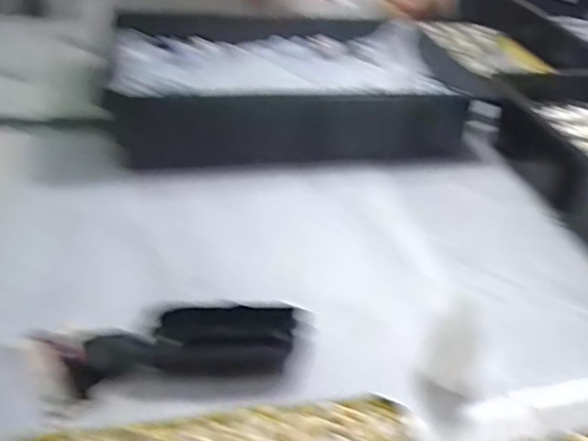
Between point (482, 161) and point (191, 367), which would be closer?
point (191, 367)

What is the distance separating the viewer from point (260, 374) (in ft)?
1.49

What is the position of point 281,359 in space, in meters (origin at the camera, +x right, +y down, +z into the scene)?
(-0.007, 0.100, 0.453)

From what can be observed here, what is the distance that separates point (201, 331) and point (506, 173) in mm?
415

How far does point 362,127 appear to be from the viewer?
0.67 metres

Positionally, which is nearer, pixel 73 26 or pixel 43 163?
pixel 43 163

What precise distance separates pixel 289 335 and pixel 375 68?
22.68 inches

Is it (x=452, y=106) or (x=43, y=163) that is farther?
(x=452, y=106)

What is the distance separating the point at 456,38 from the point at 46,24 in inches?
26.85

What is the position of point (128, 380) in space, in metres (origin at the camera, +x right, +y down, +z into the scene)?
(-0.108, 0.107, 0.445)

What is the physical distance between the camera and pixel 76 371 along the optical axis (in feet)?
1.49

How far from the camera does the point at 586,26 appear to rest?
3.793ft

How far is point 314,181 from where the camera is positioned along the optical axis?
2.108 ft

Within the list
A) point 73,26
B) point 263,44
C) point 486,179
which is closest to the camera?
point 486,179

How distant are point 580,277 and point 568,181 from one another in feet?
0.35

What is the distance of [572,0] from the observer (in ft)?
3.83

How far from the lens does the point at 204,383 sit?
0.45 metres

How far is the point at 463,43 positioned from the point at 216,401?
2.749ft

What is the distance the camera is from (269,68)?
0.92 m

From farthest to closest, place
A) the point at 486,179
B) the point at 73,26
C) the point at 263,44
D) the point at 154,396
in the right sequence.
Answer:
the point at 73,26
the point at 263,44
the point at 486,179
the point at 154,396

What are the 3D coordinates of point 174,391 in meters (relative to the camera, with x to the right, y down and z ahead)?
(-0.078, 0.117, 0.448)

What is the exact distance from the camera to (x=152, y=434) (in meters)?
0.39

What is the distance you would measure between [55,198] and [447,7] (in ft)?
3.30
